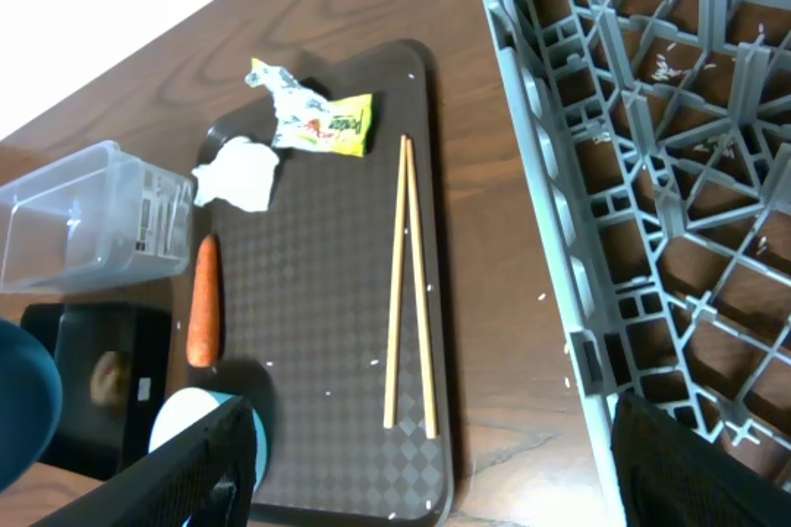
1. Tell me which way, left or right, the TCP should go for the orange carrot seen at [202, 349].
left
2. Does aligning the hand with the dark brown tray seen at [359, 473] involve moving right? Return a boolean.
false
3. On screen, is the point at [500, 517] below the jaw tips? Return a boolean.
true
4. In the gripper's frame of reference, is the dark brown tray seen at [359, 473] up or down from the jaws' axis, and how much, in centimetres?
down by 24.1
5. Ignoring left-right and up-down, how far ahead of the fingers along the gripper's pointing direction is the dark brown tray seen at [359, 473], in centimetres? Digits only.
20.2
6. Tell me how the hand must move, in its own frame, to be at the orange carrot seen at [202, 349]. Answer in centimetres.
left by 23.2; down by 19.9; forward by 31.2
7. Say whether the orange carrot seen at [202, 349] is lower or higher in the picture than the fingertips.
higher
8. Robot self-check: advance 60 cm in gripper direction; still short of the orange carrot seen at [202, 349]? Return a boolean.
false
